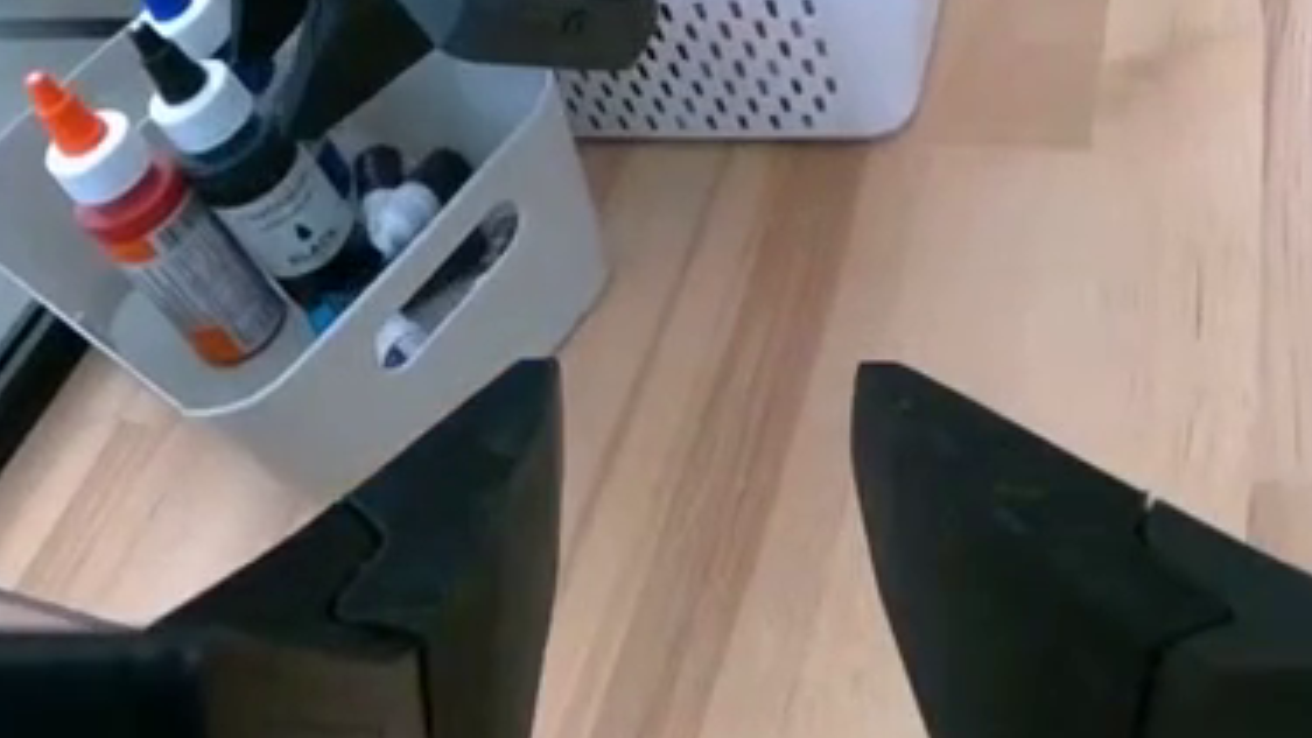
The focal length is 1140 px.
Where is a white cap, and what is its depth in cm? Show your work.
Position in the image: (99, 176)
Edges: (63, 190), (135, 134)
Apparent size = sqrt((135 - 63)**2 + (190 - 134)**2) = 91 px
True size ~ 2.6 cm
Distance from the camera = focal length * true size / apparent size = 1140 * 2.6 / 91 = 32.6 cm
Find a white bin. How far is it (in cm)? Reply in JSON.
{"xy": [785, 57], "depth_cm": 34.7}
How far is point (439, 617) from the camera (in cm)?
6.3
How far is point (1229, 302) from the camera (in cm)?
29.6
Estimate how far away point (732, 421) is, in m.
0.319
